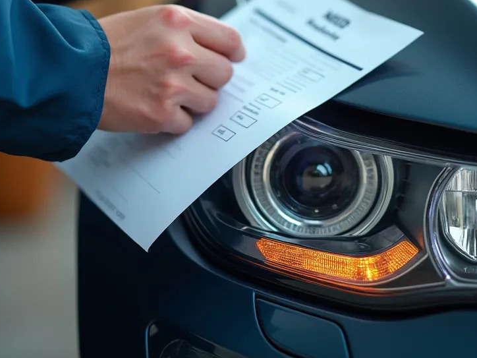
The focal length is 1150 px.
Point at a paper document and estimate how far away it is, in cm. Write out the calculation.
Location: (246, 109)
Edge pixels: (101, 208), (361, 9)
Size in pixels = sqrt((361 - 101)^2 + (208 - 9)^2) = 327 px
Physical size ≈ 32.7 cm
Depth = focal length * physical size / size in pixels = 1150 * 32.7 / 327 = 115.0 cm
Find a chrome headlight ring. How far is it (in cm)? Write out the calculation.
Location: (294, 224)
Edge pixels: (234, 186), (390, 198)
Size in pixels = sqrt((390 - 234)^2 + (198 - 186)^2) = 156 px
Physical size ≈ 14.6 cm
Depth = focal length * physical size / size in pixels = 1150 * 14.6 / 156 = 107.6 cm
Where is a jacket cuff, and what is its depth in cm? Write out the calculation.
Location: (97, 93)
Edge pixels: (71, 157), (103, 29)
Size in pixels = sqrt((103 - 71)^2 + (157 - 29)^2) = 132 px
Physical size ≈ 12.7 cm
Depth = focal length * physical size / size in pixels = 1150 * 12.7 / 132 = 110.6 cm
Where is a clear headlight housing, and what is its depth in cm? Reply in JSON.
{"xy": [403, 225], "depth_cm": 104.7}
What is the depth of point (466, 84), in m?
1.046
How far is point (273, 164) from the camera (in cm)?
109.4
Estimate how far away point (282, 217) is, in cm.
108.2
